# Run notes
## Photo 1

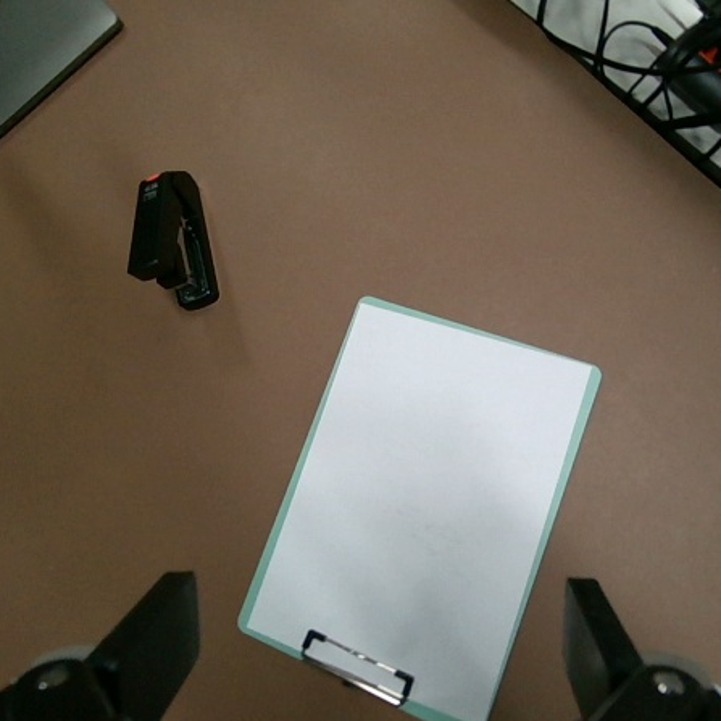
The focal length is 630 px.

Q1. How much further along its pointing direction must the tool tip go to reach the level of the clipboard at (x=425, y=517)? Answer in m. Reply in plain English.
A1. About 0.340 m.

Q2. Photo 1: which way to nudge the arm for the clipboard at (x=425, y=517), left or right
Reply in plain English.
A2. For the clipboard at (x=425, y=517), it's right.

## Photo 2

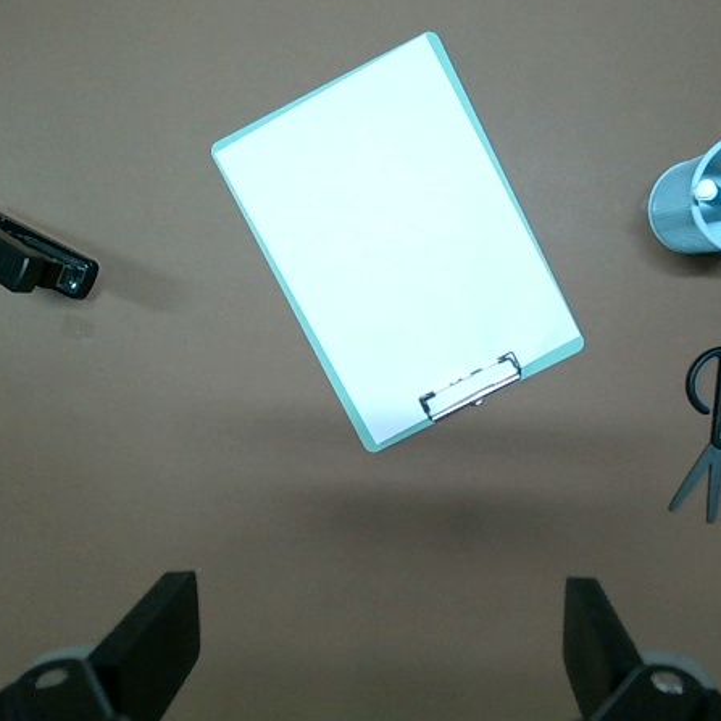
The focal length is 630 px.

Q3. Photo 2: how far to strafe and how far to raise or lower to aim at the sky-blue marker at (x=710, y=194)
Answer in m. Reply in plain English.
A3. Jog 0.212 m right and 0.146 m up.

